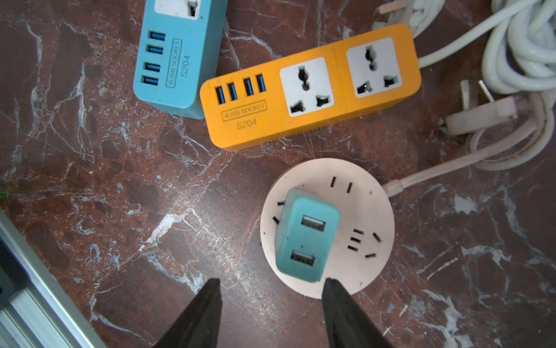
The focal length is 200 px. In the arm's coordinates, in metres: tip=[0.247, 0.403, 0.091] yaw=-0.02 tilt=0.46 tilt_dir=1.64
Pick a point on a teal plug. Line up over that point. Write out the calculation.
Teal plug: pixel (307, 225)
Spot straight below the gripper: (275, 246)
Offset right in the image ≈ 0.017 m
Offset up in the image ≈ 0.026 m
Image right, in the arm's axes = (cos(yaw), sin(yaw)) = (cos(-0.02), sin(-0.02)) = (1.000, -0.020)
Image up, in the arm's axes = (-sin(yaw), cos(yaw)) = (0.020, 1.000)
Move = offset right · image right + offset up · image up = 0.017 · (1.000, -0.020) + 0.026 · (0.020, 1.000) = (0.018, 0.026) m
Target = tip + move = (0.247, 0.403) + (0.018, 0.026) = (0.265, 0.429) m
Length of the move = √(0.018² + 0.026²) = 0.032 m
Lined up before moving (within 0.02 m)? 0.032 ≥ 0.02, so no
